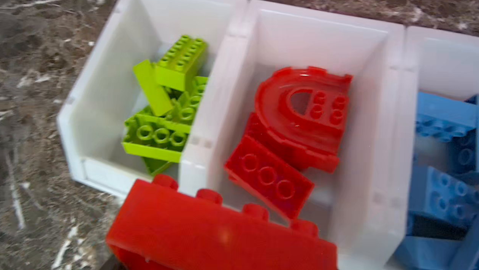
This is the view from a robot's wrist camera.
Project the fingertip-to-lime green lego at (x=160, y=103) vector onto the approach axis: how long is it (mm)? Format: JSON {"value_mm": 167}
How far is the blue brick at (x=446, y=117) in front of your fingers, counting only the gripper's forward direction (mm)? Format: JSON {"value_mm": 122}
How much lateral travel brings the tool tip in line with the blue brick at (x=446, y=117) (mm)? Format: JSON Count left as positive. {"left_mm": -191}
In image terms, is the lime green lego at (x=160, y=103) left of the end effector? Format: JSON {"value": true}
